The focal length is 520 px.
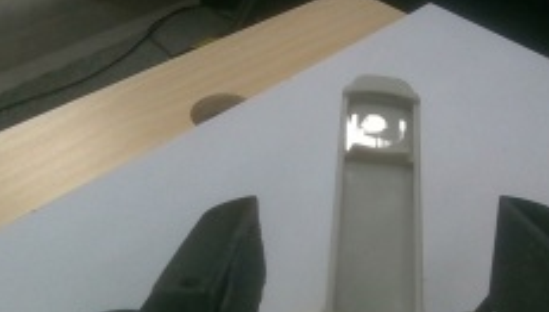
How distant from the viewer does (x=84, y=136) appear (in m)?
0.39

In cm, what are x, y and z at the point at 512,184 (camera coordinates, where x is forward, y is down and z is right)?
(33.1, 1.9, 15.9)

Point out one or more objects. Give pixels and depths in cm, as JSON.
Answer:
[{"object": "grey flip spout", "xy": [376, 206], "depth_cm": 14.7}]

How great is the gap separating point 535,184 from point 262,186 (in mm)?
184

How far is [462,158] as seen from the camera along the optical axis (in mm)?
349

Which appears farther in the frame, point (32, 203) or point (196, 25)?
point (196, 25)

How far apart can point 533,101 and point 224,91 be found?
252 mm

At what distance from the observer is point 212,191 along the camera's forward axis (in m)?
0.32

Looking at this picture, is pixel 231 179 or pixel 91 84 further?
pixel 91 84

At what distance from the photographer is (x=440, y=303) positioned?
261 millimetres

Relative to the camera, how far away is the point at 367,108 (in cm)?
16.5

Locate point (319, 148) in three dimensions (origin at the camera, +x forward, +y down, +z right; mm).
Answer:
(352, -5, 31)

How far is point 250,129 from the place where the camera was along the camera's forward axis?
36.4 cm

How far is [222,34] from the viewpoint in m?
1.79

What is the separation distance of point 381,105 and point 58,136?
0.29 metres

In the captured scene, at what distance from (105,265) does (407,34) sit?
0.33 m

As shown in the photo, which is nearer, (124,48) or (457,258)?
(457,258)

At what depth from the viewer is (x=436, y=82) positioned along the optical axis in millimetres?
419
